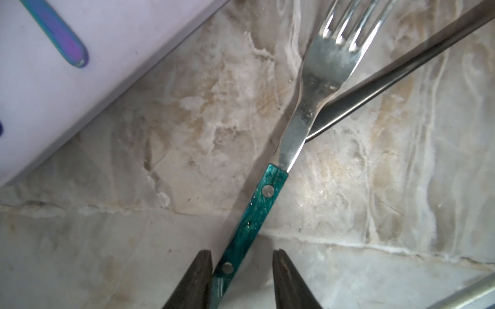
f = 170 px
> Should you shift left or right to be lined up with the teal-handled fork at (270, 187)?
Right.
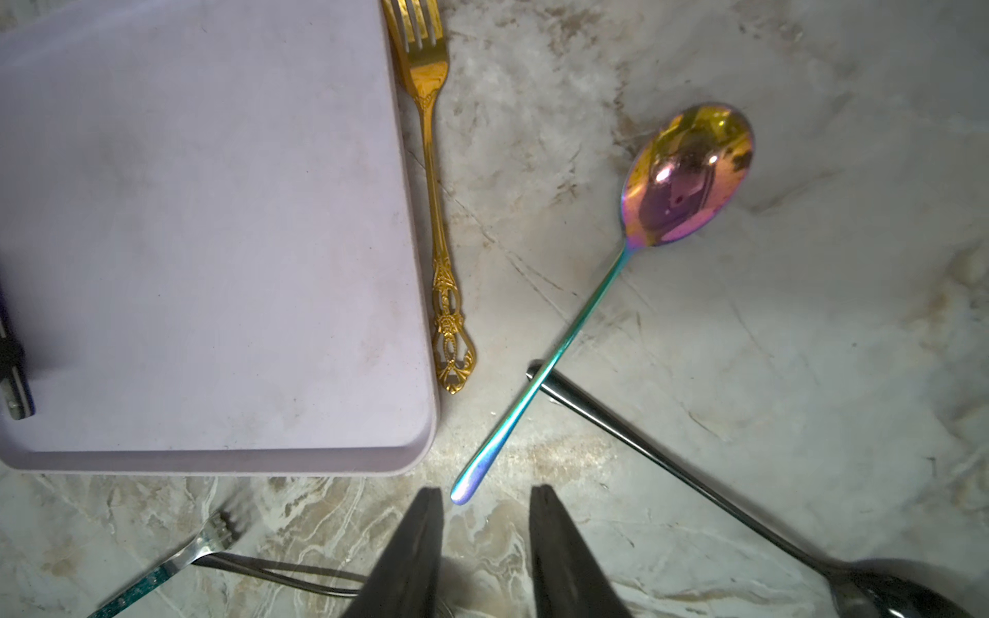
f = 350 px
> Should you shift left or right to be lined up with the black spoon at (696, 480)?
Right.
